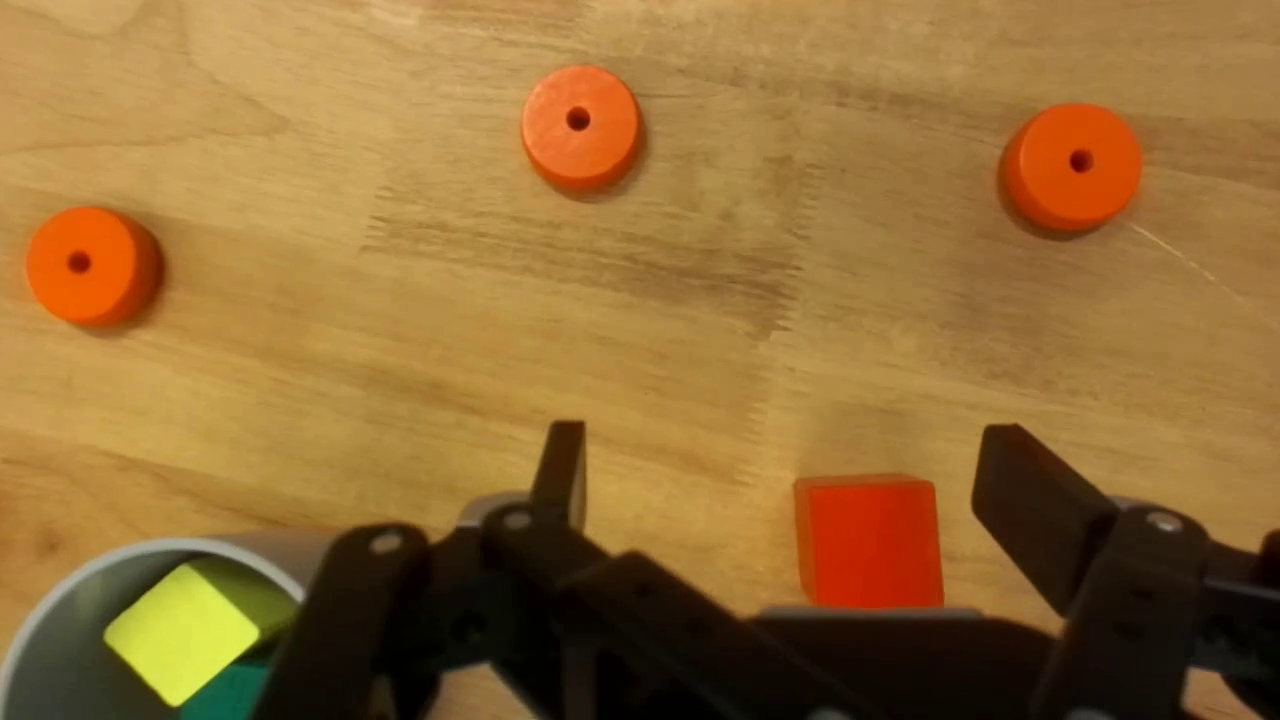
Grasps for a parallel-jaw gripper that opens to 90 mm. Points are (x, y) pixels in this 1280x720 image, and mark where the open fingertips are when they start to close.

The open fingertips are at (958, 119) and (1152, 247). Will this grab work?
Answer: Yes

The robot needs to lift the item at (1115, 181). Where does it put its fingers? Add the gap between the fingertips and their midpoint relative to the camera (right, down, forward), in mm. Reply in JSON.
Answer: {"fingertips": [[1007, 92], [1120, 255]], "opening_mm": 59, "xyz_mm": [126, -57, 221]}

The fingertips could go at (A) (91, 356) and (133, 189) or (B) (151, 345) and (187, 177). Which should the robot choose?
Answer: A

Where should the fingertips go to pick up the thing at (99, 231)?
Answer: [[78, 358], [130, 182]]

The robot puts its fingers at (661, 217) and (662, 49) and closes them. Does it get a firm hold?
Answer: No

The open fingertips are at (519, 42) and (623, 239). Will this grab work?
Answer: Yes

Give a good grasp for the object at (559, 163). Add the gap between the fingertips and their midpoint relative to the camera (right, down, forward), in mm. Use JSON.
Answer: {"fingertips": [[495, 163], [673, 104]], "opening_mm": 58, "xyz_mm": [-18, -71, 228]}

